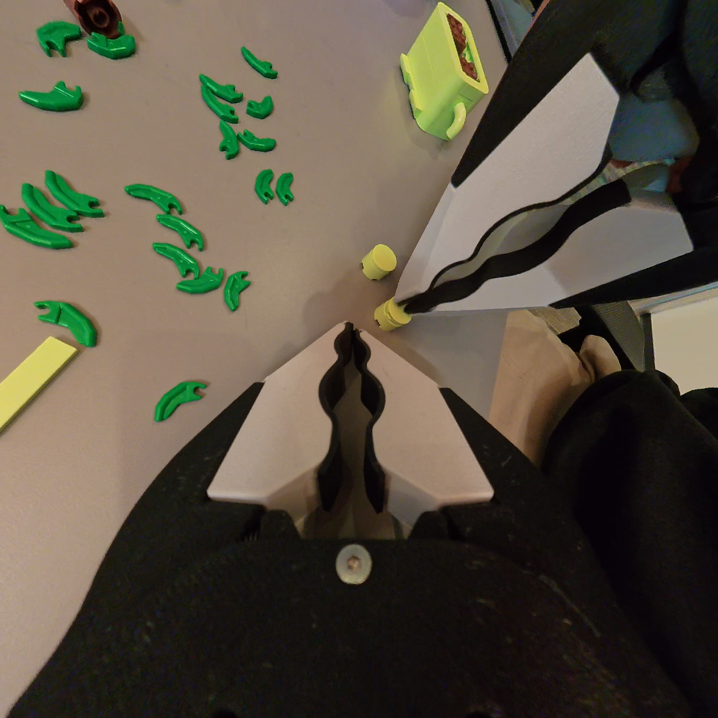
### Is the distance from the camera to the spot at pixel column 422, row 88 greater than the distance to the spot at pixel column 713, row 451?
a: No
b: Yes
b: Yes

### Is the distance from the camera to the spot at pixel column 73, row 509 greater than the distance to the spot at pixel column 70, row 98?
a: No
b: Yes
a: No

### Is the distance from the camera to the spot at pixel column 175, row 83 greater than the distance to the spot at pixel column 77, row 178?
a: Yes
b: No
a: Yes

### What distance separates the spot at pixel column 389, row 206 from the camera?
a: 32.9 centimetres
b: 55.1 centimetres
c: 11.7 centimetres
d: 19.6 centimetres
d: 19.6 centimetres

